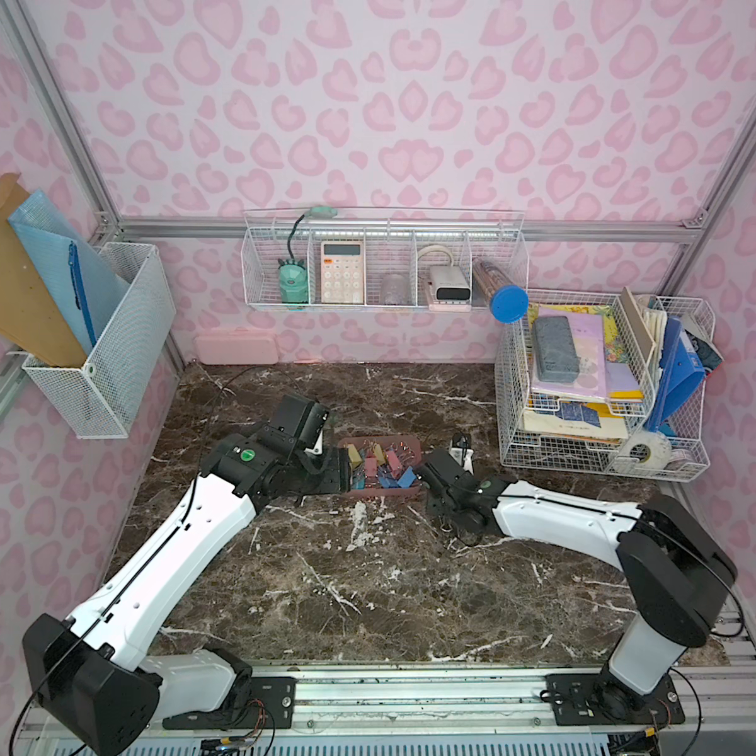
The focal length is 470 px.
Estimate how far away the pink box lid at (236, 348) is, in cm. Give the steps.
Edge pixels: (193, 348), (280, 348)
Actual size ≈ 22.6 cm
Apparent size = 280 - 193 = 87 px
Distance from the camera = focal length × actual size / apparent size = 470 × 22.6 / 87 = 122.1 cm
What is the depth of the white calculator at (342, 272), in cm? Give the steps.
Edge pixels: (342, 240), (342, 304)
Actual size ≈ 12.9 cm
Apparent size = 304 - 240 = 64 px
Distance from the camera = focal length × actual size / apparent size = 470 × 12.9 / 64 = 94.7 cm
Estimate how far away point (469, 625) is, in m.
0.824
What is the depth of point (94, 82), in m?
0.782
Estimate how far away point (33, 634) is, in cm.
39.8
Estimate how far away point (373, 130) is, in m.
0.850
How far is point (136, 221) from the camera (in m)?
0.960
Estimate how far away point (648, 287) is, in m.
1.094
